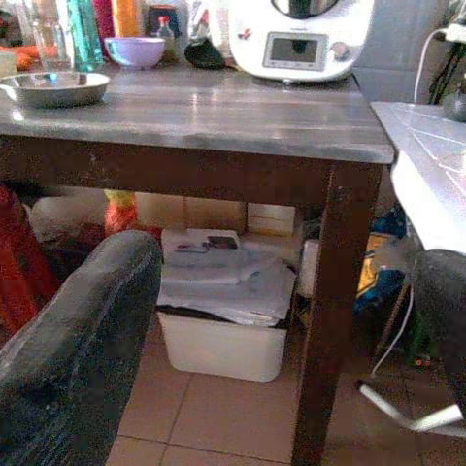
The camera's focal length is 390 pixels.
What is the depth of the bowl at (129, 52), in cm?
88.1
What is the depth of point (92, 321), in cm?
6.5
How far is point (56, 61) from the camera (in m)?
0.770
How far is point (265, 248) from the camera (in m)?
1.055
